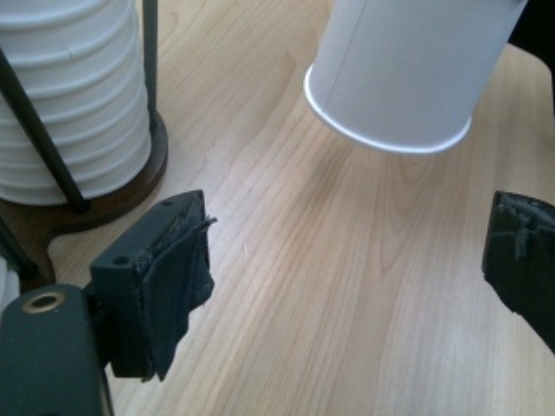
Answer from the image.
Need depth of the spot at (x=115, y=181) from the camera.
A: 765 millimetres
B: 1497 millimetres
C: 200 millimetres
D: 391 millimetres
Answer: C: 200 millimetres
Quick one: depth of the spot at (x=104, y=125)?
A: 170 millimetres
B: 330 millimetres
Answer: A: 170 millimetres
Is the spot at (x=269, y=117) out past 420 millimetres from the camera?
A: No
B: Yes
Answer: A: No
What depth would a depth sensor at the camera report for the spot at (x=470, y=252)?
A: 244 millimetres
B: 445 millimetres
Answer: A: 244 millimetres
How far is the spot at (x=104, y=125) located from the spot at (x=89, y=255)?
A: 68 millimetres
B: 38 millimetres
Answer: A: 68 millimetres
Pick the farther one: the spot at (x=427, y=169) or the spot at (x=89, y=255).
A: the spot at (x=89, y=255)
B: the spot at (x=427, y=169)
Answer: B: the spot at (x=427, y=169)
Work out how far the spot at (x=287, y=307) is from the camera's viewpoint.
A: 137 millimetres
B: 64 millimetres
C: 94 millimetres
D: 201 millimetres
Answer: D: 201 millimetres
